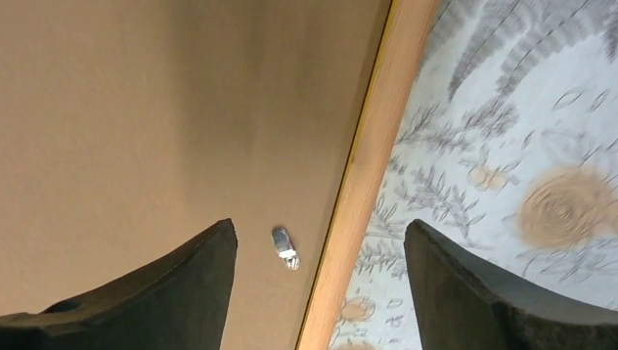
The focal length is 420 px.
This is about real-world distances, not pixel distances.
How far is the spot at 348,43 located from the spot at 605,65?
About 108 mm.
What's the distance from my viewpoint to the spot at 348,43?
About 168 mm.
Guess how far the spot at 419,75 is from the lens.
About 176 mm.
Which is nearer in depth, the spot at 234,346 or the spot at 505,31?
The spot at 505,31.
Can you estimate how far the spot at 419,75 is from the spot at 505,31?
About 37 mm.
Need depth of the spot at 191,180 from the camera.
About 197 mm.
How far are the spot at 457,65 and the spot at 234,346 from each other?
About 186 mm.
How far off is the spot at 605,65 from whoever took this picture?
About 170 mm.
